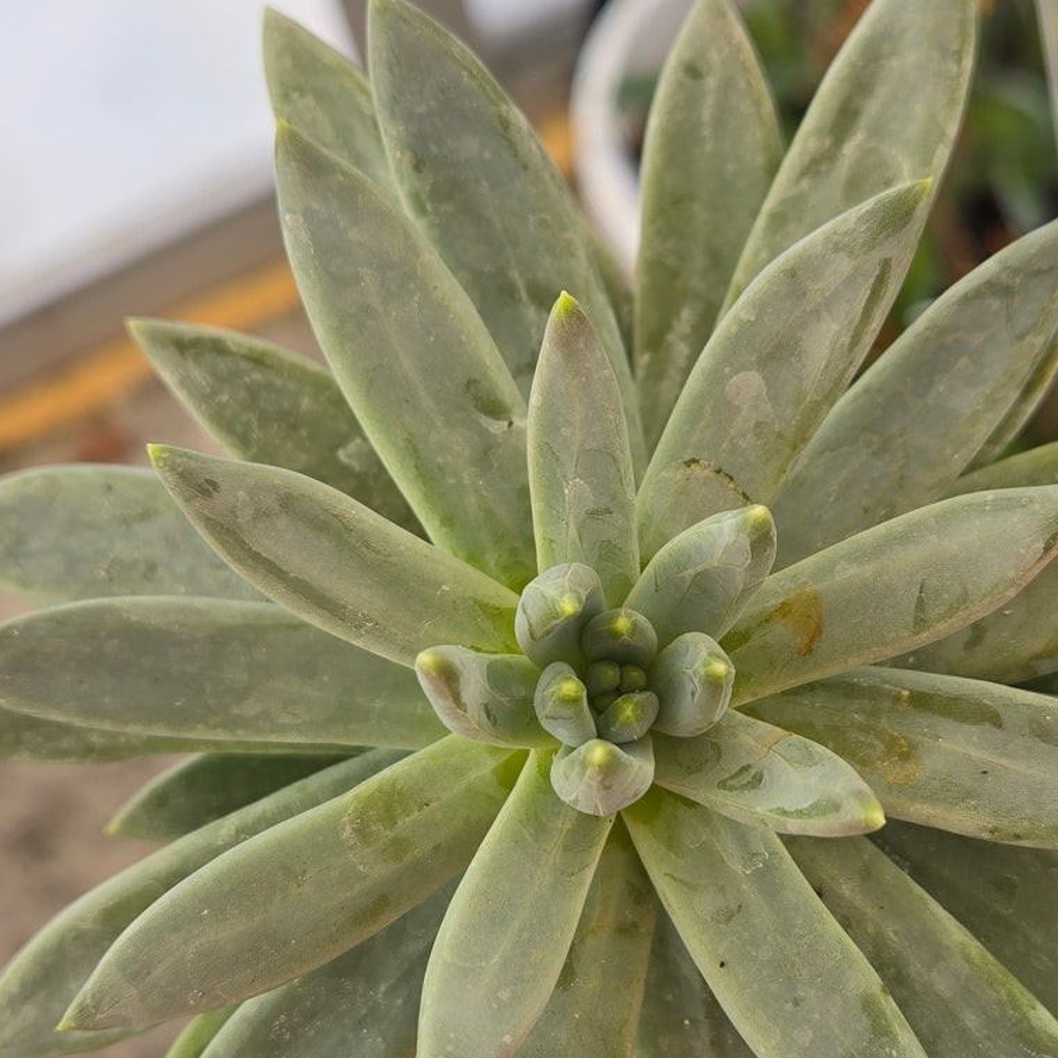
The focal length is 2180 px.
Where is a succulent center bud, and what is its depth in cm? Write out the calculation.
Location: (610, 686)
Endpoints: (540, 573), (654, 777)
Apparent size = √((654 - 540)² + (777 - 573)²) = 234 px
Actual size ≈ 2.1 cm
Depth = focal length · actual size / apparent size = 2180 · 2.1 / 234 = 19.6 cm
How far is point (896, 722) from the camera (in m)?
0.20
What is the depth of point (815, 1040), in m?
0.18
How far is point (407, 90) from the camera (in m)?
0.21
